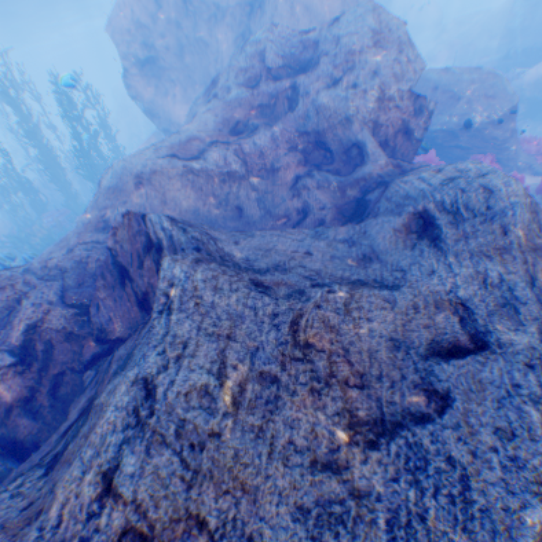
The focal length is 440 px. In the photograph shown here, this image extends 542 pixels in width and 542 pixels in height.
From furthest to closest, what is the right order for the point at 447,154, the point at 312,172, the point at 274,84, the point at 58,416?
1. the point at 447,154
2. the point at 274,84
3. the point at 312,172
4. the point at 58,416

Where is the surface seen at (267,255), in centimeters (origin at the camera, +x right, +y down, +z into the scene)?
(-4, -16, 532)

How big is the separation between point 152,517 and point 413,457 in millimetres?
1836

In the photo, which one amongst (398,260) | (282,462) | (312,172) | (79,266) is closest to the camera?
(282,462)

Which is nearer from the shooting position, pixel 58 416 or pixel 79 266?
pixel 58 416

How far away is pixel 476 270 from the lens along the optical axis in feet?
14.0

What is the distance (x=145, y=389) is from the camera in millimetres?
3471

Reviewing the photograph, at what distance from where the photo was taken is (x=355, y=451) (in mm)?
2990

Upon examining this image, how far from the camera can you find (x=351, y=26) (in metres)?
9.86

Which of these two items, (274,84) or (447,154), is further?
(447,154)

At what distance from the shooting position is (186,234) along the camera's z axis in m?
5.17

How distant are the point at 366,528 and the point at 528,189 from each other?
34.9 ft

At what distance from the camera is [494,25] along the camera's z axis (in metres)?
30.3

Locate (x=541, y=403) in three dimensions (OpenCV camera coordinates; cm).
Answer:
(201, 99, 312)

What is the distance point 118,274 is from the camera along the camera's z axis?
6.14m

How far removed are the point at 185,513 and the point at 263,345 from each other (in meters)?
1.42

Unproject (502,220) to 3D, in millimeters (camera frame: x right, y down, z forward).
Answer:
(2394, -493, 4578)

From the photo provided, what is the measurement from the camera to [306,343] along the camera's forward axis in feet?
12.1

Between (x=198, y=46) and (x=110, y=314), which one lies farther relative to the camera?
(x=198, y=46)

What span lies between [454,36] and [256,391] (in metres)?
37.1

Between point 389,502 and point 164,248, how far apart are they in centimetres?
365

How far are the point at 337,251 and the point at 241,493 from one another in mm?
3551

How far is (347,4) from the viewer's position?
14.6 metres
